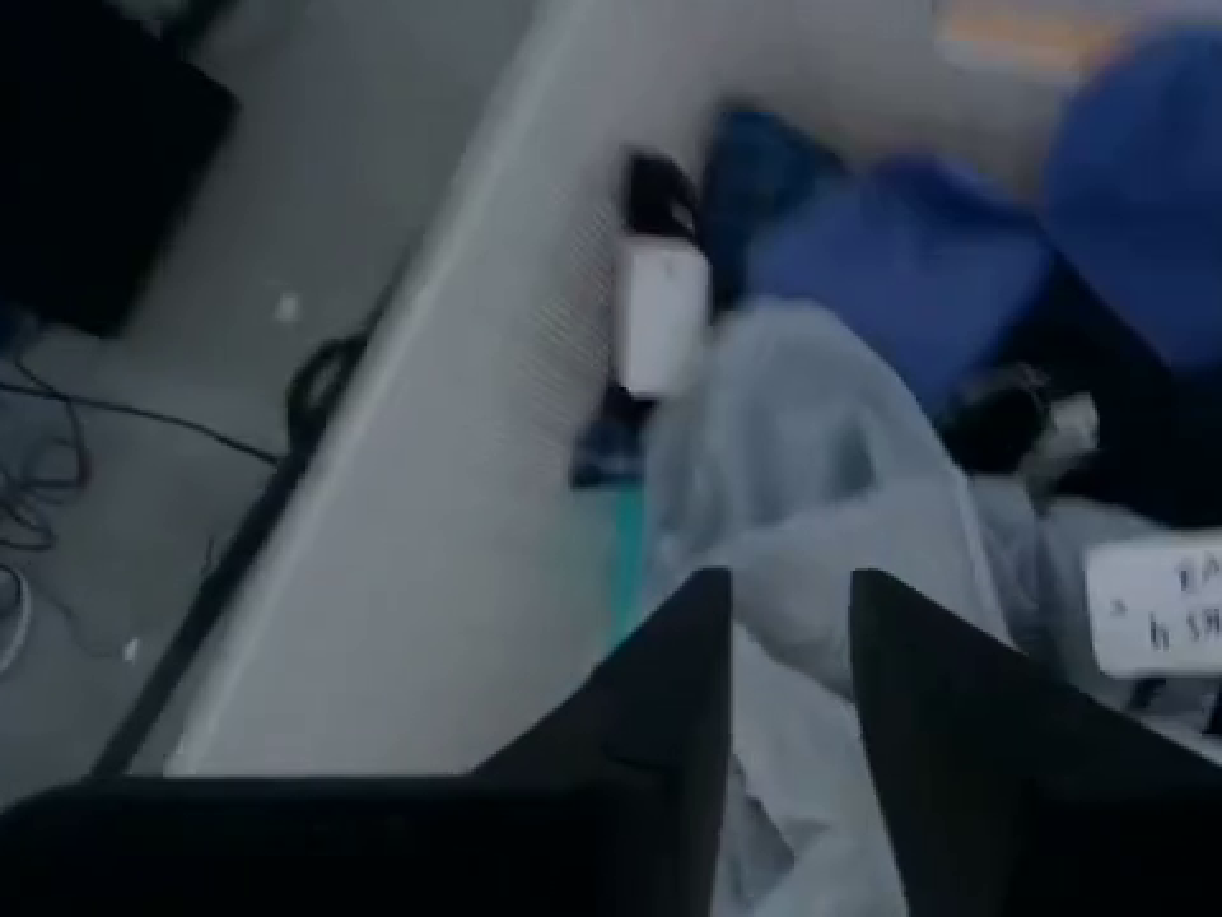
### Is the bin near (x=421, y=615) most distant from the right or left edge of the photo?
A. right
B. left
A

### To tow the bin near (x=421, y=615) toward the nearer side edge of the picture, do you pull it right?
A. yes
B. no
B

